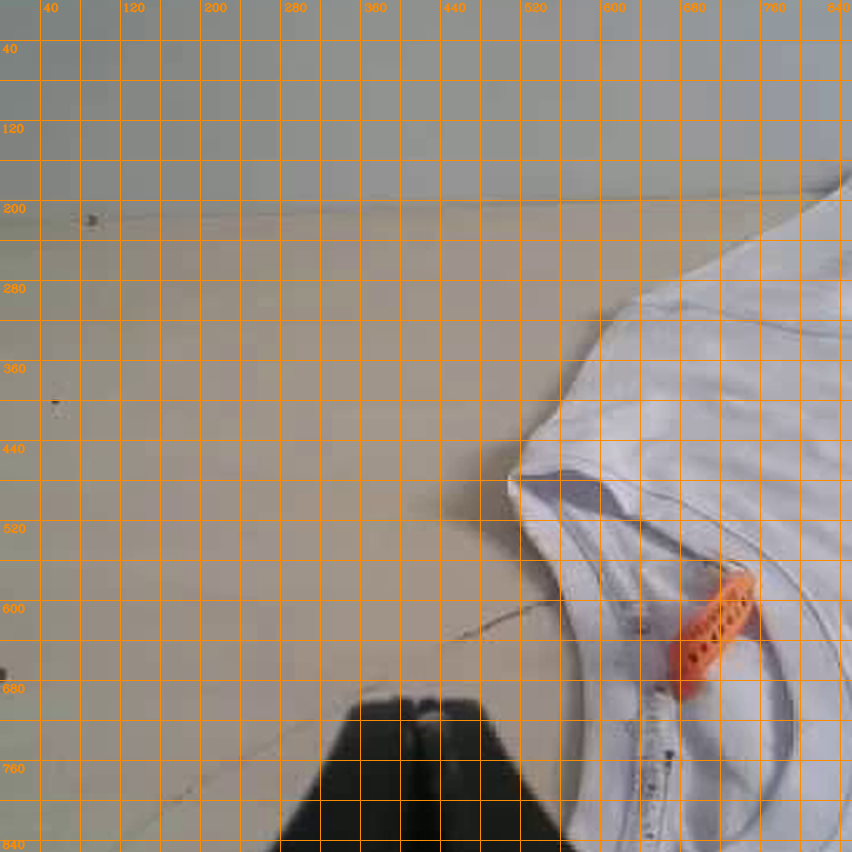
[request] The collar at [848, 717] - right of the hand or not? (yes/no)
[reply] yes
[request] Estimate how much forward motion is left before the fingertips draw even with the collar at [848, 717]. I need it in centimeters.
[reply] 19.0 centimetres
